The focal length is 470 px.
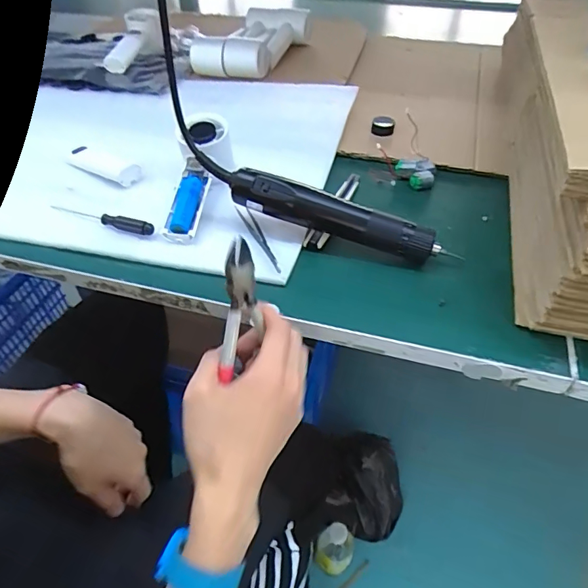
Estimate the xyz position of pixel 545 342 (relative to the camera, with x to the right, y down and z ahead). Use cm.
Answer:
(20.6, 4.0, 38.0)

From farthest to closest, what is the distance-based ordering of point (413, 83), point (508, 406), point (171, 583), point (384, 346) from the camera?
point (508, 406) > point (413, 83) > point (384, 346) > point (171, 583)

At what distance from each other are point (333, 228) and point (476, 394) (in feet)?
2.41

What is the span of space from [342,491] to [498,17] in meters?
1.11

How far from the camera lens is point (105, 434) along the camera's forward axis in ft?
1.33

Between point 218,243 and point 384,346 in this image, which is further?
point 218,243

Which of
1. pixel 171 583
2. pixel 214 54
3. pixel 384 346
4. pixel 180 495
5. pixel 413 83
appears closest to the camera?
pixel 171 583

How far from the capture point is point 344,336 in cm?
39.5

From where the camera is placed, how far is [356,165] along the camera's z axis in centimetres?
56.8

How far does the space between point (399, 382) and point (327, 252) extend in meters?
0.71

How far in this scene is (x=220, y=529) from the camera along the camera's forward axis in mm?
291

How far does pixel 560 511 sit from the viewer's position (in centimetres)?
93.9

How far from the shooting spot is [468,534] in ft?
3.26

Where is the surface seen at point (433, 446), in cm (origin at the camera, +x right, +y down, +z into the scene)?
(31.8, 34.8, 106.0)

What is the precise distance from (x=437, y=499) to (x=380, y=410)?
222 mm

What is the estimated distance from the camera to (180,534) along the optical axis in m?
0.32

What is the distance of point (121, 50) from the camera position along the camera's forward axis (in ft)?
2.54

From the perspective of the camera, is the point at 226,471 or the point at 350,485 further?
the point at 350,485

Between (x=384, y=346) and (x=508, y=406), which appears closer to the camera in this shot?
(x=384, y=346)

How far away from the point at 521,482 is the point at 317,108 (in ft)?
2.81

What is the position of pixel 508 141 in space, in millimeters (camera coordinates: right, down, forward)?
(271, -193, 587)

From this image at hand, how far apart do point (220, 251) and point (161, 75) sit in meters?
0.41

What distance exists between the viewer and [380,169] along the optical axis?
55.0 cm
